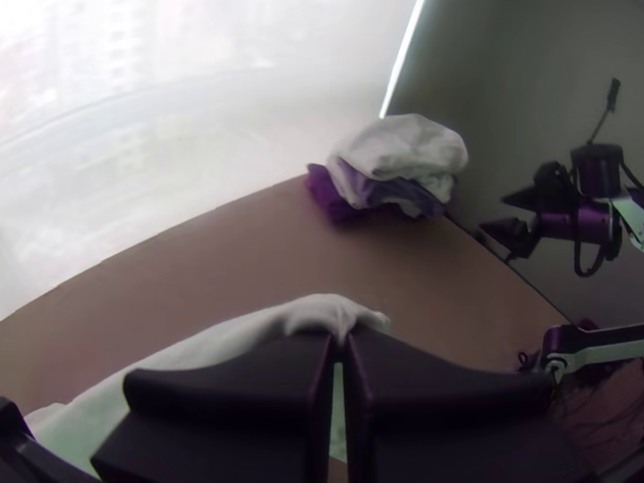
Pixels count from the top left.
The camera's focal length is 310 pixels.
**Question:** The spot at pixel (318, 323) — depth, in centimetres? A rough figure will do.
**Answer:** 9

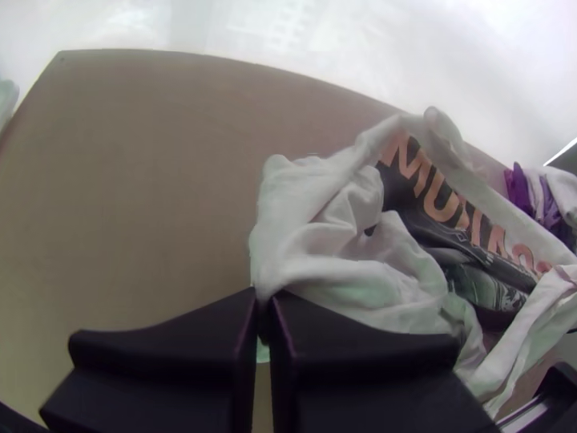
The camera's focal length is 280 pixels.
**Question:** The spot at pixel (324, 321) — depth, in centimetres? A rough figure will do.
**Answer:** 7

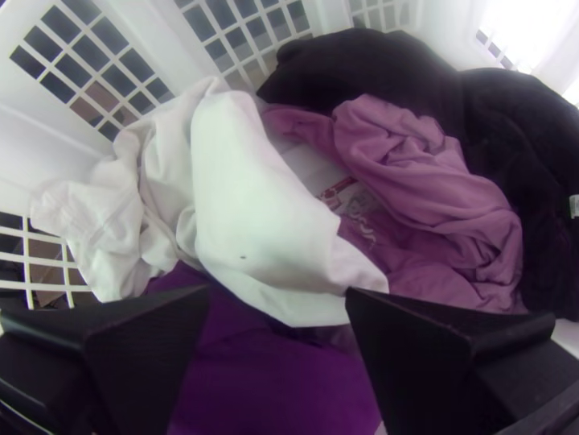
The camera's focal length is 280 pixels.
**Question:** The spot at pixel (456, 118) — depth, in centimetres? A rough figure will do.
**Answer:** 19

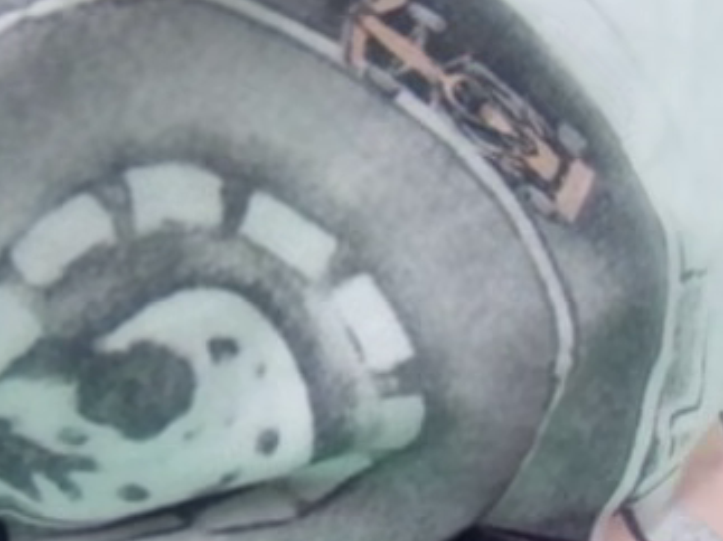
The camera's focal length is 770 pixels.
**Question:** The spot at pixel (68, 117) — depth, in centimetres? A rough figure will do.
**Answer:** 8

